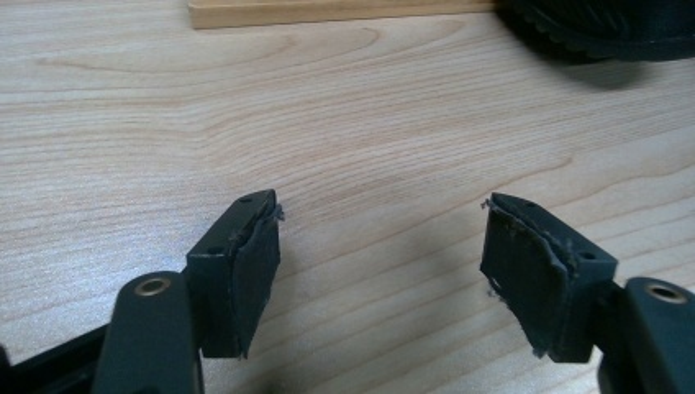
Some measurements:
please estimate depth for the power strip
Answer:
I don't see a power strip.
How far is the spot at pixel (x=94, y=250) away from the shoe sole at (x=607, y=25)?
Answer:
20.8 centimeters
